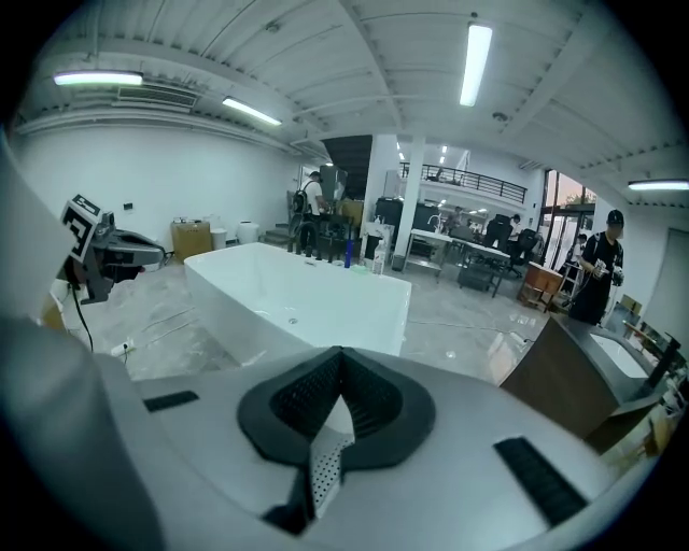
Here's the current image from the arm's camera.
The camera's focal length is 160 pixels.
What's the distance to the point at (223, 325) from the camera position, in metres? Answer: The depth is 0.76 metres.
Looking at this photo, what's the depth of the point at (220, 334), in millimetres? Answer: I'd estimate 852 millimetres.
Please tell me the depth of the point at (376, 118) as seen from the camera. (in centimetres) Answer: The camera is 220 centimetres from the point at (376, 118).
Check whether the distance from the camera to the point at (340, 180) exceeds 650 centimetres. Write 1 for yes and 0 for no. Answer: 0
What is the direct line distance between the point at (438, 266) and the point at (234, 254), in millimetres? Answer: That's roughly 2880 millimetres.
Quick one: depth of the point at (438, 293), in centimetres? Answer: Roughly 213 centimetres.
